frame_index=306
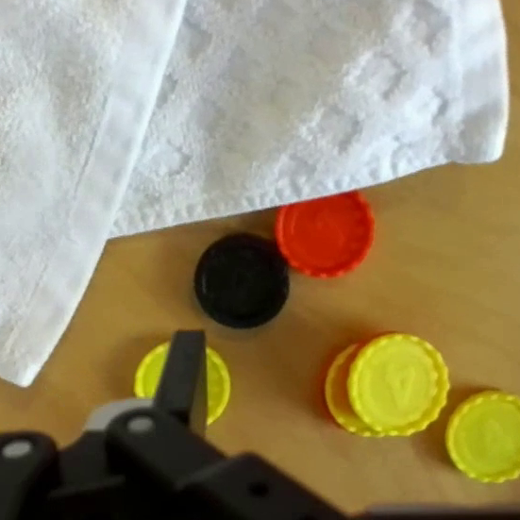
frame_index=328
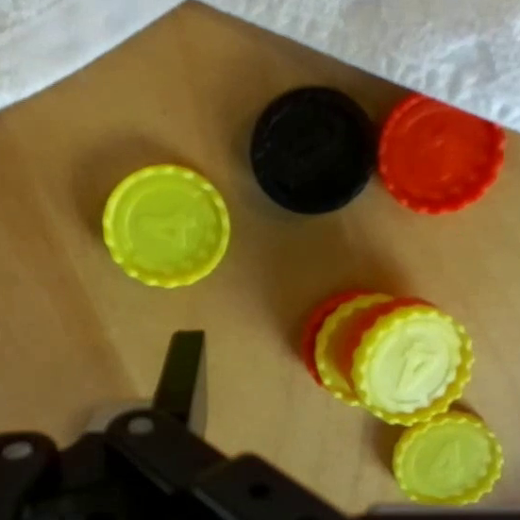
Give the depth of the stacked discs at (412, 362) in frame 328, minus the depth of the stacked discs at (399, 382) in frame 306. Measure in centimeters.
-4.2
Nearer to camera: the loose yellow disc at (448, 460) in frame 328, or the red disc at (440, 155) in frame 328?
red disc
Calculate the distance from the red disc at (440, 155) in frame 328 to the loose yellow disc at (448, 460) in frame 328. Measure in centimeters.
9.0
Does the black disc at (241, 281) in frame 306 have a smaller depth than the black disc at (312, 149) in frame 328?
nope
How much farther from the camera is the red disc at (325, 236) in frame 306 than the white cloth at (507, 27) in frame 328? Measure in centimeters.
7.3
